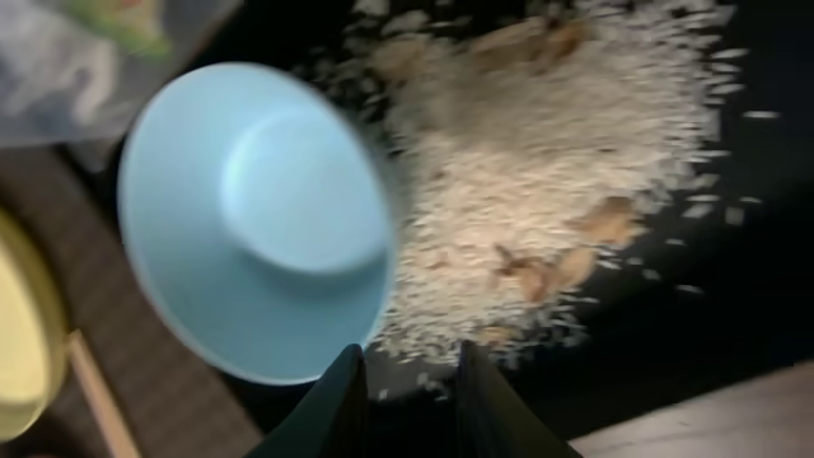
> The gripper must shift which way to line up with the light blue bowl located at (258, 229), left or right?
Left.
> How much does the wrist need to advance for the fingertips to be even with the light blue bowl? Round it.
0.11 m.
